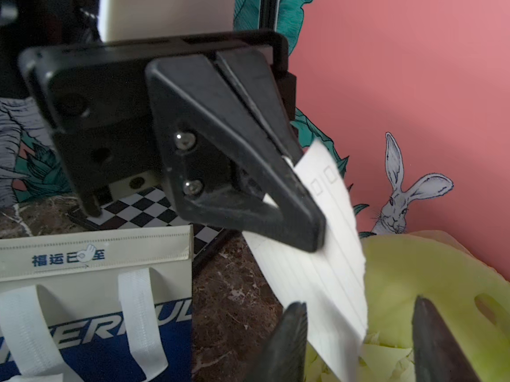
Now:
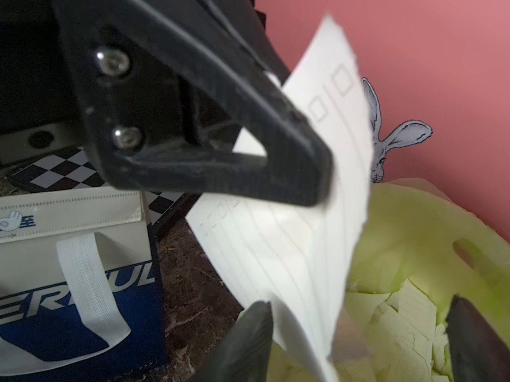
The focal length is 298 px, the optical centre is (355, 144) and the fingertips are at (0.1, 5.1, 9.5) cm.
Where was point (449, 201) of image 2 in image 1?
[469, 255]
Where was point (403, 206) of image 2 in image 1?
[422, 257]
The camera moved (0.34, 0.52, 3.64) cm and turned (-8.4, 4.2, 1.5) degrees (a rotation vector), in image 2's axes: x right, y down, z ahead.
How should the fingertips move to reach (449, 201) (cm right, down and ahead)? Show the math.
Same point in image 1: (469, 255)
Lens distortion: small
Corrected for the turn = (469, 255) rotated by (8.4, -4.2, -1.5) degrees = (443, 203)
Parallax in x = 443 - 449 = -6 px, too small to triangulate
Depth by eye ~ 33.5 cm
Right of the camera ~ 10.6 cm
Down from the camera ~ 6.0 cm
Offset = (right, down, depth) - fingertips = (10.6, 6.0, 33.5) - (0.1, 5.1, 9.5) = (10.5, 0.9, 24.0) cm
Between the fingers? no
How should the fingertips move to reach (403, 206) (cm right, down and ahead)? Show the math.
Same point in image 1: (422, 257)
Lens distortion: small
Corrected for the turn = (422, 257) rotated by (8.4, -4.2, -1.5) degrees = (399, 207)
Parallax in x = 399 - 403 = -4 px, too small to triangulate
Depth by eye ~ 34.6 cm
Right of the camera ~ 5.6 cm
Down from the camera ~ 6.7 cm
Offset = (right, down, depth) - fingertips = (5.6, 6.7, 34.6) - (0.1, 5.1, 9.5) = (5.5, 1.6, 25.1) cm
Between the fingers? no
